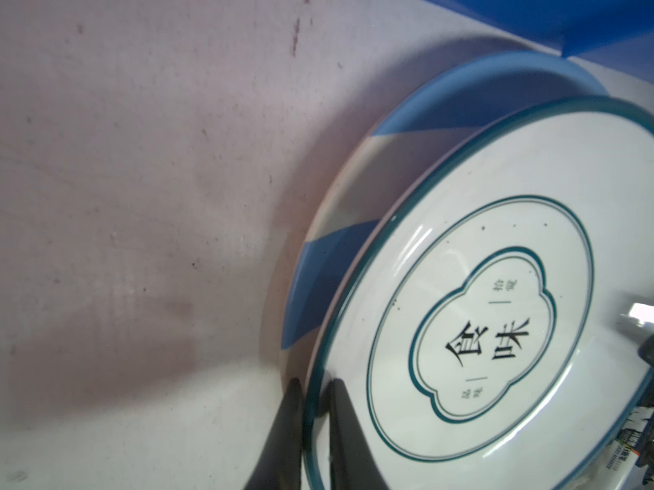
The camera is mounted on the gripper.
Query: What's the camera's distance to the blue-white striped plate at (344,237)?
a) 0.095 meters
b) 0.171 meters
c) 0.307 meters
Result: a
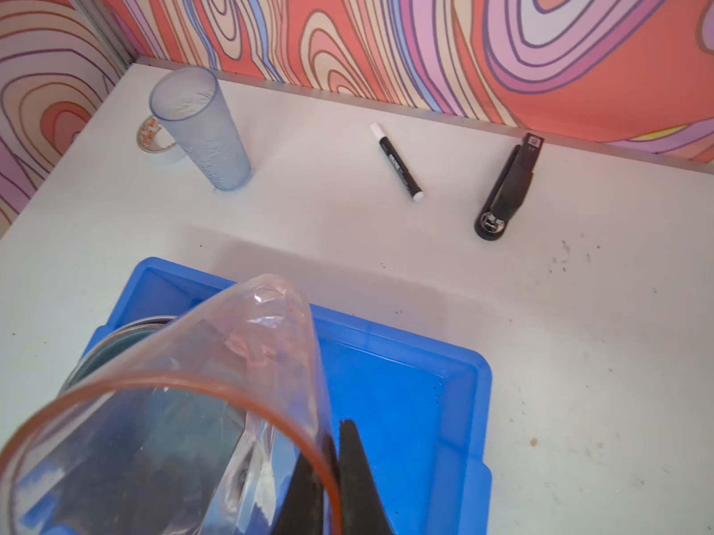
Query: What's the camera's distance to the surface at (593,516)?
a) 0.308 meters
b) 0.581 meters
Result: a
